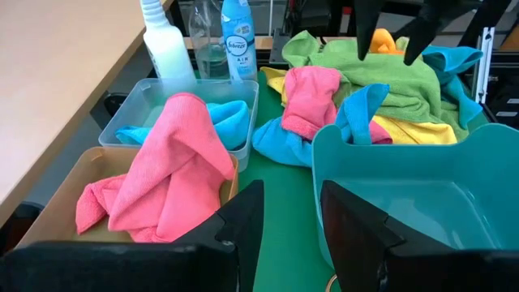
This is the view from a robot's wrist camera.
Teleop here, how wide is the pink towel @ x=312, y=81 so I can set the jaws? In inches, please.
3.1 in.
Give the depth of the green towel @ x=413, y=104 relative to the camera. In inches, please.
17.7 in.
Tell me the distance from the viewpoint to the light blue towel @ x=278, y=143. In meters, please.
0.458 m.
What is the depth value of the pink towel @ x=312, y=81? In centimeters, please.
44.8 cm.
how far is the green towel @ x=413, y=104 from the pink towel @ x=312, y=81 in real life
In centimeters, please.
18.0 cm.
